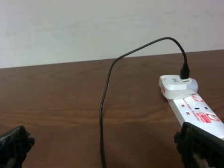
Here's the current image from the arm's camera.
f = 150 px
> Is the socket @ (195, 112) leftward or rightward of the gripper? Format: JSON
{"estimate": "right"}
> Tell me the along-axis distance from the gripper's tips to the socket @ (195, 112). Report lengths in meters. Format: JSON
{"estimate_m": 0.168}
